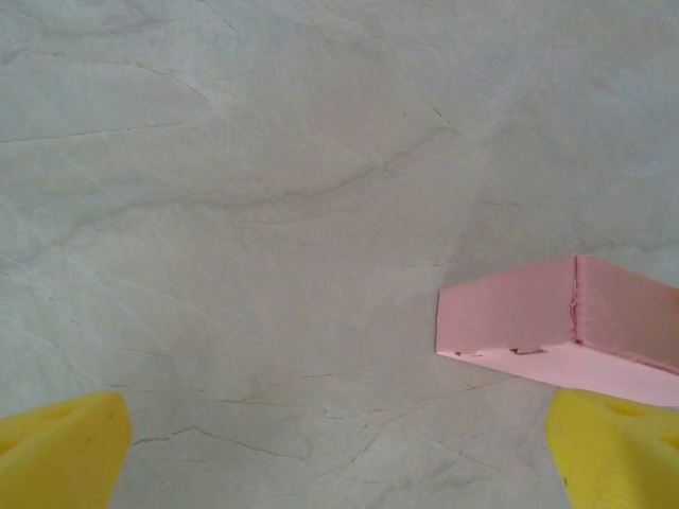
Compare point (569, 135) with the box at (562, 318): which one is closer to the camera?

the box at (562, 318)

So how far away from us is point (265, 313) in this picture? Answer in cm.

22.9 centimeters

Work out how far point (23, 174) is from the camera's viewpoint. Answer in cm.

20.6 centimeters

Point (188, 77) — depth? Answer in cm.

24.6 centimeters

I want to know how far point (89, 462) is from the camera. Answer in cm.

8.0 centimeters

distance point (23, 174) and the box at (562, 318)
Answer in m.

0.262 meters

